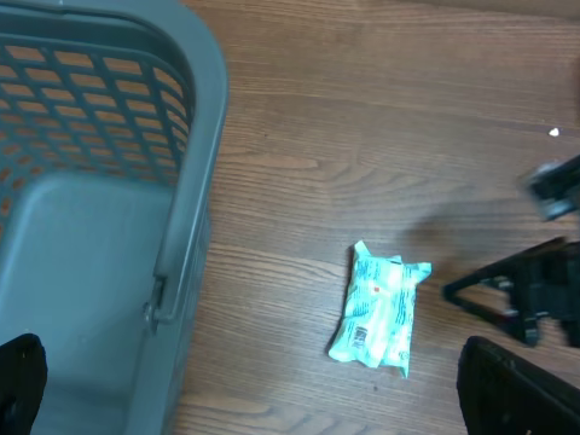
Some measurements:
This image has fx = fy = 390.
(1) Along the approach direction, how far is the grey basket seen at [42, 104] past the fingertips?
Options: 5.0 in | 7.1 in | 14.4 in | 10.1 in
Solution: 10.1 in
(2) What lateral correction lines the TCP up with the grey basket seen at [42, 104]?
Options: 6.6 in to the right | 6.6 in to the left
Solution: 6.6 in to the left
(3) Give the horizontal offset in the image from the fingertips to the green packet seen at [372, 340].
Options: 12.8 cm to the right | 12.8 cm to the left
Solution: 12.8 cm to the right
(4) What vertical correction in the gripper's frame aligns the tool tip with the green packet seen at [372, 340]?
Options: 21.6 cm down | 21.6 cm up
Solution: 21.6 cm down
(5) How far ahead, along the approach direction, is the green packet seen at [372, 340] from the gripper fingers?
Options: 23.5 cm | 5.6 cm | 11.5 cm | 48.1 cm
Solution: 23.5 cm
